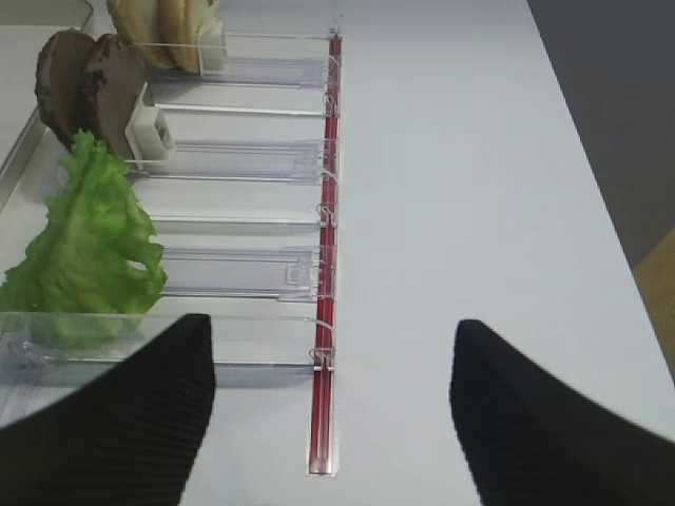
The lettuce seen at x=90, y=249 lies at a distance from the spot at x=90, y=401 of about 209 mm.
A string stretched from the spot at x=455, y=180 to the red strip seen at x=322, y=316 would measure 153 mm.
The camera is separated from the lettuce seen at x=90, y=249 by 266 mm.
